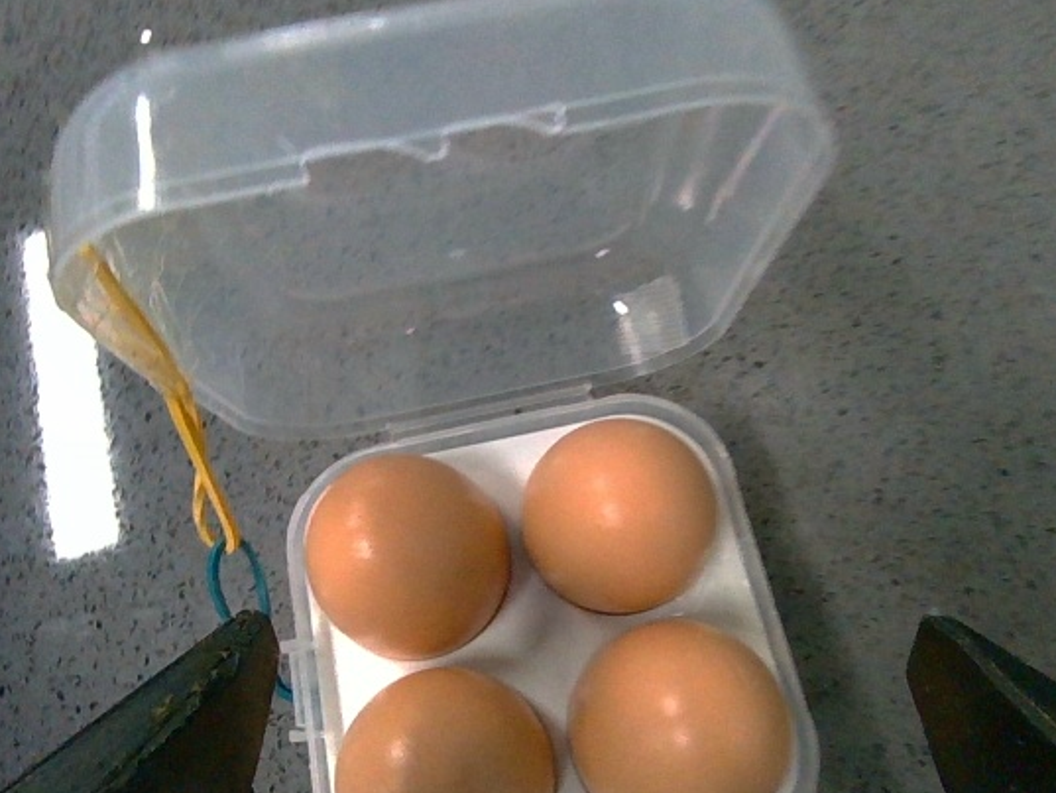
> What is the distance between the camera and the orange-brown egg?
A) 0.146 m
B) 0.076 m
A)
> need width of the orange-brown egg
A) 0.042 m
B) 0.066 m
A)
